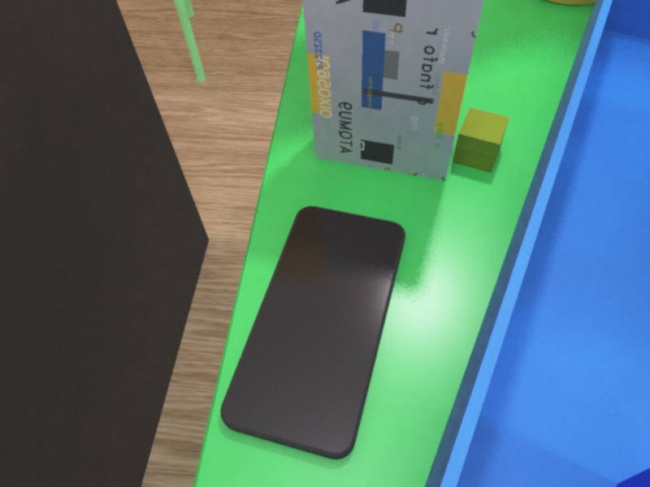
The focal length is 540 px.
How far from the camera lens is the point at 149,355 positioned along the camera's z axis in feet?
3.525

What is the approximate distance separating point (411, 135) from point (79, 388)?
2.275 ft

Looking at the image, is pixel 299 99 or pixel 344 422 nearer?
pixel 344 422

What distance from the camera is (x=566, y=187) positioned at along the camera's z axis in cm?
38.0

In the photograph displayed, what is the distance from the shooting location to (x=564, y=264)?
34.4cm

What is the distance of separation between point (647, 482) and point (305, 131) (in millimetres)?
314

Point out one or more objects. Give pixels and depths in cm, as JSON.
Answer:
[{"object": "block", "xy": [480, 140], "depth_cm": 37.4}]

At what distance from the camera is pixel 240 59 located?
6.010 feet

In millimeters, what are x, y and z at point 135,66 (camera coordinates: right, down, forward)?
(-330, -307, 936)

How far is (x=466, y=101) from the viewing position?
43.9 cm

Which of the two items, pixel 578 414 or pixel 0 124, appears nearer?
pixel 578 414

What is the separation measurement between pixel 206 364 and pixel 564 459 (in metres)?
1.026

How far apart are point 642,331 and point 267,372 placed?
22.0 cm

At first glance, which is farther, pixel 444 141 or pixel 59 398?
pixel 59 398

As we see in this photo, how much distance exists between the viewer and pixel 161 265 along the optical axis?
1.103m

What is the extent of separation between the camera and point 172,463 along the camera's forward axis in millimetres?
1094

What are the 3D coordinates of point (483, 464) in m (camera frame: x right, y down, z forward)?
(0.082, 0.115, 0.278)

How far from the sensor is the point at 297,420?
0.290 m
